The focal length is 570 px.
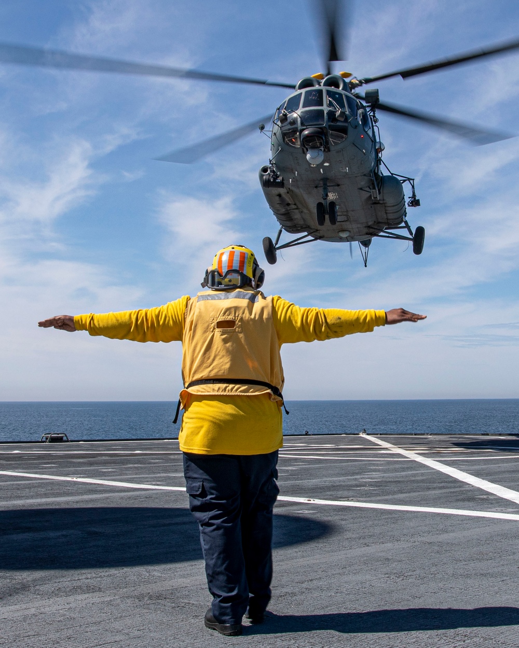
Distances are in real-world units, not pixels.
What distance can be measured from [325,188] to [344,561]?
13.2 m

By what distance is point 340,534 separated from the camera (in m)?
5.38

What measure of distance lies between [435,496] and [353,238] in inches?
501

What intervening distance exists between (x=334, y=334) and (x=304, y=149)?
12.4 meters

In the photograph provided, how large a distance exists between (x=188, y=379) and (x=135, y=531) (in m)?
2.52

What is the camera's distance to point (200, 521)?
11.2 ft

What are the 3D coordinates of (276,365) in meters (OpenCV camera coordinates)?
(0.11, 0.27, 3.71)

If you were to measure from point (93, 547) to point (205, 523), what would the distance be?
1992mm

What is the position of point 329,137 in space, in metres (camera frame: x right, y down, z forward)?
(1.84, -4.92, 14.88)

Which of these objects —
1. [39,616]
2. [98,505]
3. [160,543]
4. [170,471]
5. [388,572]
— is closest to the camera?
[39,616]

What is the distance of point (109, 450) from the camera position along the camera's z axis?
17.0m

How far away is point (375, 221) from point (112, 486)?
503 inches

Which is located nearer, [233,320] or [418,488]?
[233,320]

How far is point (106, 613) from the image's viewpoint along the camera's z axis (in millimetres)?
3307

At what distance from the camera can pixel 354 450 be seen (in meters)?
16.0

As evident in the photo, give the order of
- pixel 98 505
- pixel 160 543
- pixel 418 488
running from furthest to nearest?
pixel 418 488
pixel 98 505
pixel 160 543

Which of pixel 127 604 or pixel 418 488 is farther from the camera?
pixel 418 488

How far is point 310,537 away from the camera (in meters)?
5.25

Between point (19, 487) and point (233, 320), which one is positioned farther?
point (19, 487)

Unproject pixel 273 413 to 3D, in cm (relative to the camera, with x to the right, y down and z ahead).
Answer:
(9, 57, 361)

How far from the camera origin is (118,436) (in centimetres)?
7638

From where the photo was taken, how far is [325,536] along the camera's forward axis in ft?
17.4

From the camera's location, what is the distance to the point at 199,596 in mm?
3666
